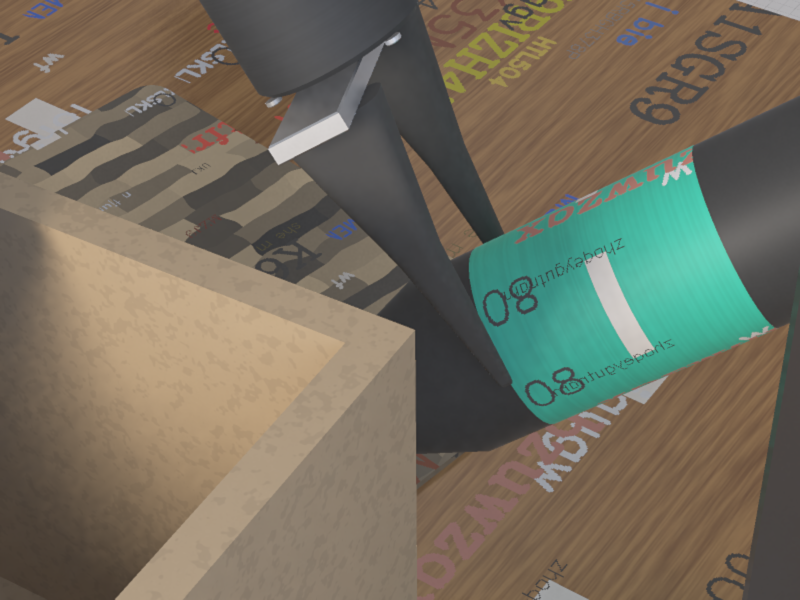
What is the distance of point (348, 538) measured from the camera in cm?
44.5

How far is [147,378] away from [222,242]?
25.1cm

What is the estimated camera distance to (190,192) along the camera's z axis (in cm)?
76.0

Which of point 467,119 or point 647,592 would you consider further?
point 467,119

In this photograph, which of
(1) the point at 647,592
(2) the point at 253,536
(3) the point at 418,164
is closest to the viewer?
(2) the point at 253,536

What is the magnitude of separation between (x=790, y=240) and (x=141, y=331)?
0.597 ft

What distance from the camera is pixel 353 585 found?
45.8 centimetres

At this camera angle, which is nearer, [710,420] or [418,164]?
[710,420]

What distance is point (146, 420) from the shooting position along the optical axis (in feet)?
1.639

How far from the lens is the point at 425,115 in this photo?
0.570m

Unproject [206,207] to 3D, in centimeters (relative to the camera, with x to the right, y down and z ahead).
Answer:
(-8.0, -3.8, 75.2)

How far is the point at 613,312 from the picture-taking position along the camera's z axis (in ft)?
1.728

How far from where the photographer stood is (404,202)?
0.503 m

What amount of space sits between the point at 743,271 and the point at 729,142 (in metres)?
0.039

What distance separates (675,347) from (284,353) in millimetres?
136

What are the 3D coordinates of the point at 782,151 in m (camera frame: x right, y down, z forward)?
(0.108, -0.042, 0.511)

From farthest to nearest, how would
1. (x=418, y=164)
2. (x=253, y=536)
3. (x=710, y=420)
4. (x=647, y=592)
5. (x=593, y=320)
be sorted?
1. (x=418, y=164)
2. (x=710, y=420)
3. (x=647, y=592)
4. (x=593, y=320)
5. (x=253, y=536)

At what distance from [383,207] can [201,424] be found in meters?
0.078

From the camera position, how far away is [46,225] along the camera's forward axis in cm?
47.1

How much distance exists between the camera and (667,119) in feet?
2.625

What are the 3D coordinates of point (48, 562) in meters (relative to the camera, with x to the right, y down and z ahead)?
(-0.112, 0.083, 0.576)

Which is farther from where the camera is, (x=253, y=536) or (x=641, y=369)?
(x=641, y=369)

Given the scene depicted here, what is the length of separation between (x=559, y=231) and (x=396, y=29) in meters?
0.079
